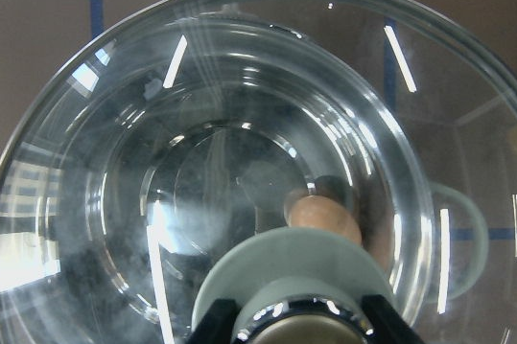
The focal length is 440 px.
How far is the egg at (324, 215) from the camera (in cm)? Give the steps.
Real span ≈ 4.2 cm
Opposite edges: (291, 207), (358, 225)
Span in the image = √((358 − 291)² + (225 − 207)²) = 69 px
Distance from the camera = focal length × real span ÷ span in the image = 440 × 4.2 ÷ 69 = 26.8 cm
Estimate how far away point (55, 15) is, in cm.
36.2
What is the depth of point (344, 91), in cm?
21.4
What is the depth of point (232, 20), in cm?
18.0
